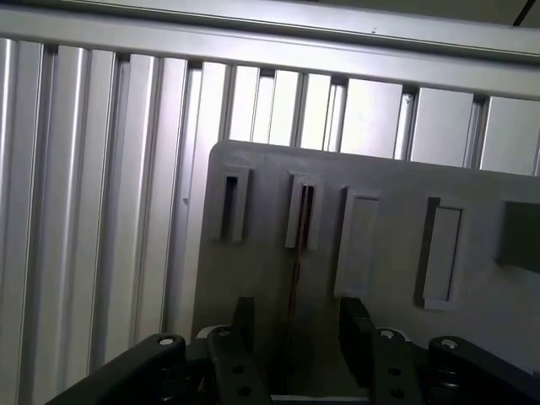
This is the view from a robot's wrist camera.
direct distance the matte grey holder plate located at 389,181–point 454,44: 3 inches
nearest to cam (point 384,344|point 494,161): point 384,344
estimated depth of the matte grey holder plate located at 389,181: 7 inches
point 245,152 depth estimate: 7 inches
